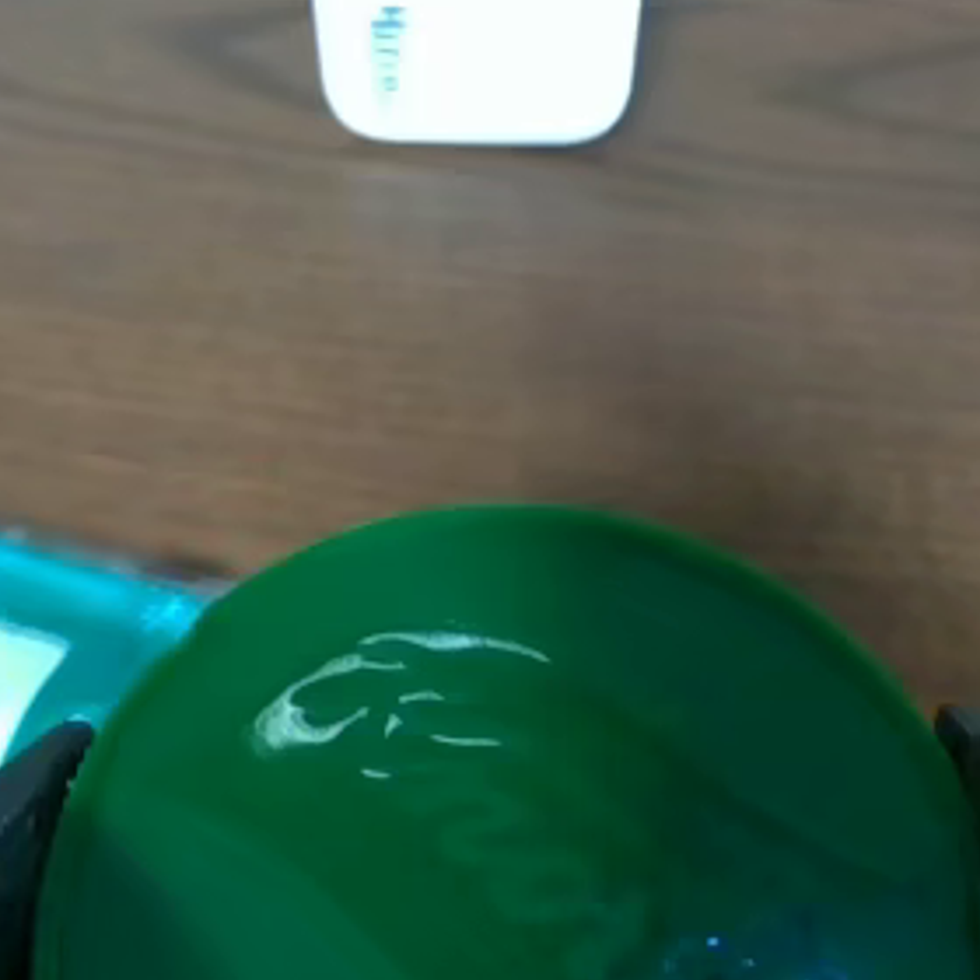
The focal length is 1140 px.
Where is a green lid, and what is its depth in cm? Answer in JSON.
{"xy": [516, 792], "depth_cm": 8.0}
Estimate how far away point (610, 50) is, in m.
0.314
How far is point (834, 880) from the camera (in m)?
0.077
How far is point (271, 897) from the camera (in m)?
0.077
